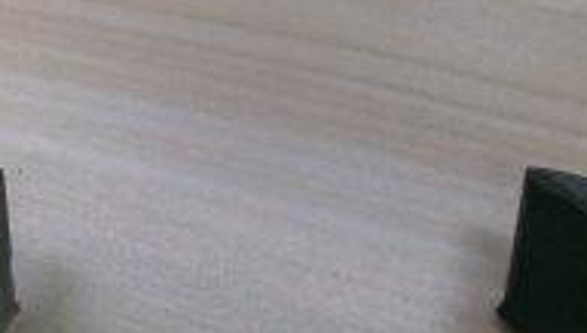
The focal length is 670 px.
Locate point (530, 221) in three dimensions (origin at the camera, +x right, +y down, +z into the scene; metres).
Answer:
(0.031, 0.007, 0.095)

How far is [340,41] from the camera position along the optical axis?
13.8cm

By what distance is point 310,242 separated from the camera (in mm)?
122

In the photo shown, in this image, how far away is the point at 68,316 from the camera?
0.368ft

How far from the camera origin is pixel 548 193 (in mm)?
91

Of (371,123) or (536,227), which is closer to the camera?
(536,227)

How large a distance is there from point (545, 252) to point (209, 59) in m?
0.073

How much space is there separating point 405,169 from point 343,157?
0.037ft

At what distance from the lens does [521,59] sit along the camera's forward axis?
0.139 metres

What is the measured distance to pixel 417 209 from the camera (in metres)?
0.125

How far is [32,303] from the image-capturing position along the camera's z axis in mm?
113

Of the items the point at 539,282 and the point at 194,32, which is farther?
the point at 194,32

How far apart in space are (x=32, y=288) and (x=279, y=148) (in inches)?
2.07

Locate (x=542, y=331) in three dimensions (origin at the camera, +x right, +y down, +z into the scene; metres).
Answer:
(0.034, 0.023, 0.097)

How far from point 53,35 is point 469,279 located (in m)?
0.095

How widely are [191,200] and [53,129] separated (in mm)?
31

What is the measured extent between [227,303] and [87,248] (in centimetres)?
2.7

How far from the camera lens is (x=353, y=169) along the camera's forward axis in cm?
12.7

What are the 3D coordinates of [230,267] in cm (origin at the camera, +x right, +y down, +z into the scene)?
(-1.1, 1.8, 11.9)

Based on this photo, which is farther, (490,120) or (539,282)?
(490,120)

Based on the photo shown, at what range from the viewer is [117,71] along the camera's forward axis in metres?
0.132
